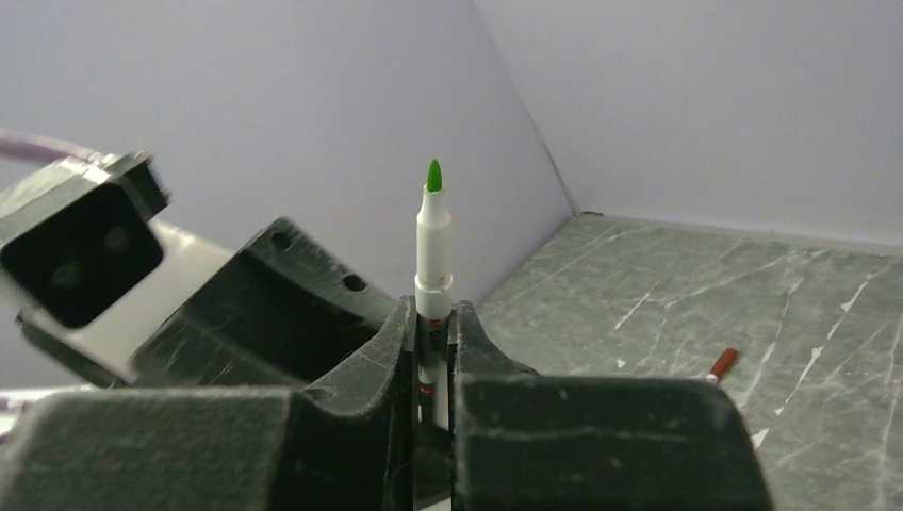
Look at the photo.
Estimate the distance from the fingertips to the white pen at pixel (433, 218). Answer in millimetres. Answer in JSON.
Answer: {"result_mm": 46}
